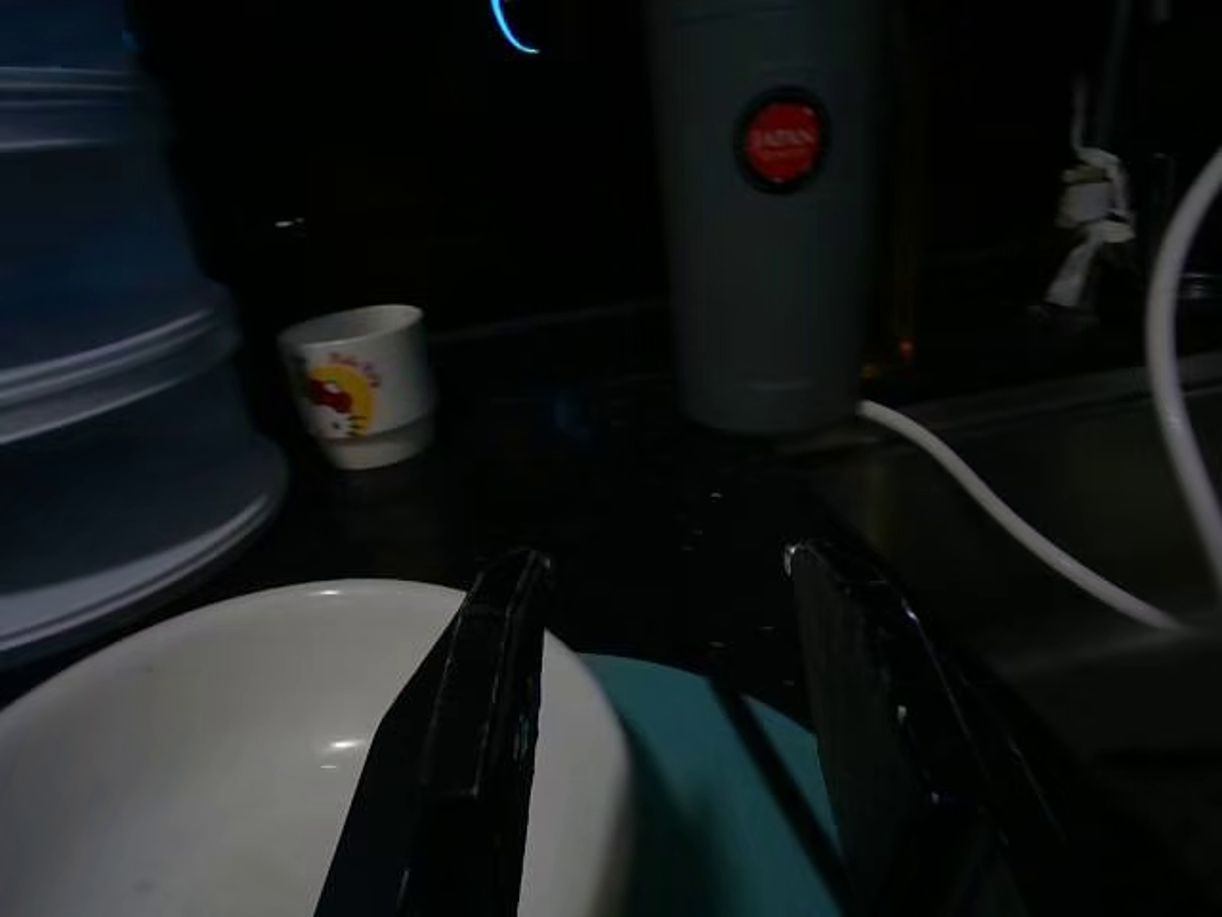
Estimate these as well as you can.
direction to move the grey canister to reach the small white cup, left or right: left
The white bowl at (180, 772) is the target; the vertical direction the small white cup needs to travel in the image is down.
The white bowl at (180, 772) sits, compared with the grey canister, to the left in the photo.
the on-screen vertical direction for getting the grey canister to the white bowl at (180, 772) is down
the depth move for the white bowl at (180, 772) to reach the grey canister, relative to the camera, is farther
Compared with the small white cup, the white bowl at (180, 772) is, in distance from the camera, closer.
